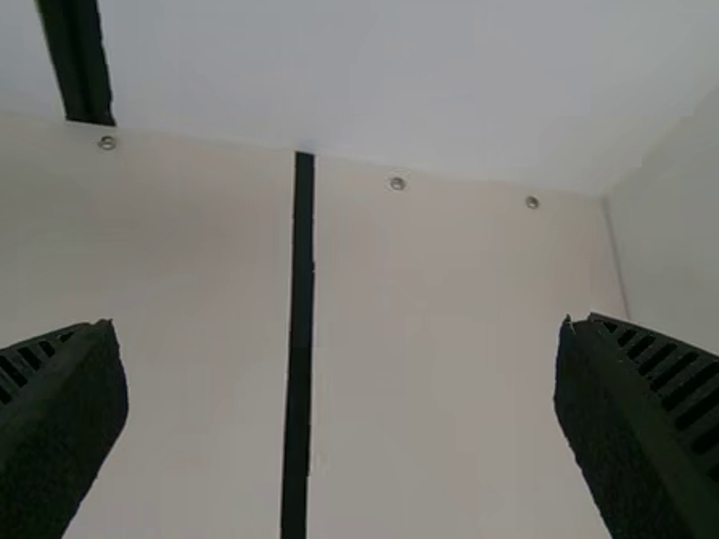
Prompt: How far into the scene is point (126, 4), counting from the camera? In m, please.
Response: 0.451

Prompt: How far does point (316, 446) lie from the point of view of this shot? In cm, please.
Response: 46.7

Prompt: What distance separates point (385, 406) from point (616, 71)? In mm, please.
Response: 328

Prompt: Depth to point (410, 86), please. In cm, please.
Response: 52.1

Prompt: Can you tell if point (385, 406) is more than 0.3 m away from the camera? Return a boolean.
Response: True

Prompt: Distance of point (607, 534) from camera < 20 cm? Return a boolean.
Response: False

